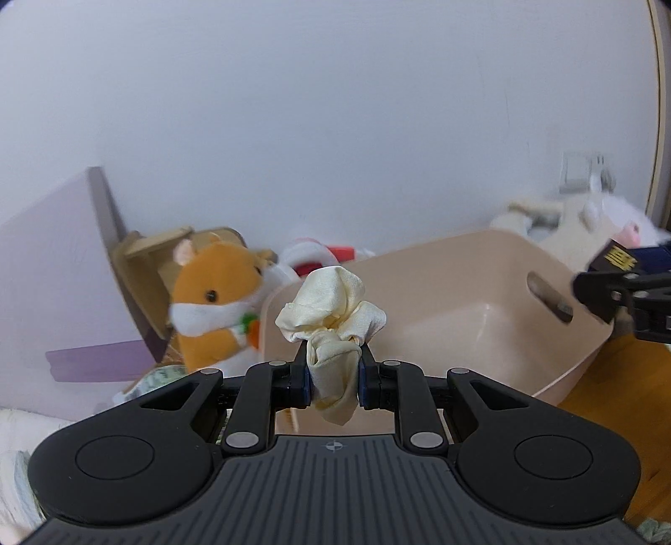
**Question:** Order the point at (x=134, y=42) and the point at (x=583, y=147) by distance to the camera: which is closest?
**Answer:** The point at (x=134, y=42)

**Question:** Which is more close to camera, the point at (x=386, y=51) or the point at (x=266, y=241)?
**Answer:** The point at (x=386, y=51)

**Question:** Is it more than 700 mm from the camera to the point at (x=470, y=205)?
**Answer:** No

